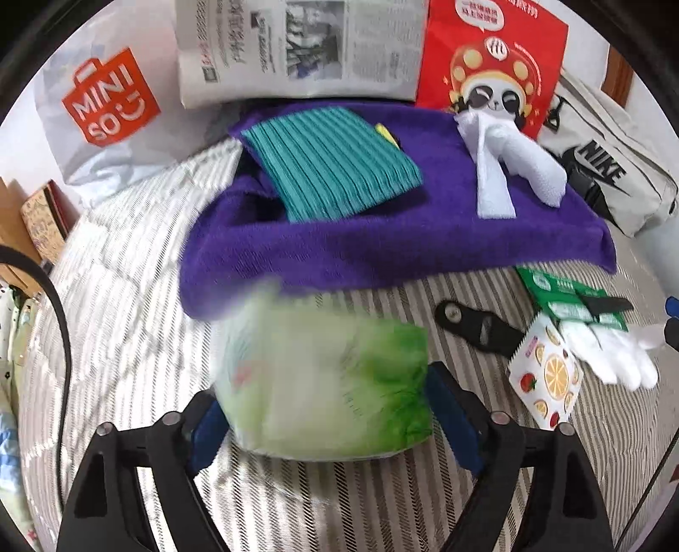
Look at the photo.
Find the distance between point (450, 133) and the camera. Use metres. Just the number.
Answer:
0.253
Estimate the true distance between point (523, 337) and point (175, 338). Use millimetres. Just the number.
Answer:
203
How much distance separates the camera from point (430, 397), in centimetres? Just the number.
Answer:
9.6
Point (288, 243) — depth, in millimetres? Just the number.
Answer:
120
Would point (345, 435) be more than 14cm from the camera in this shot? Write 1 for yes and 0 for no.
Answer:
0
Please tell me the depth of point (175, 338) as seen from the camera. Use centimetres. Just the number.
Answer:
12.6
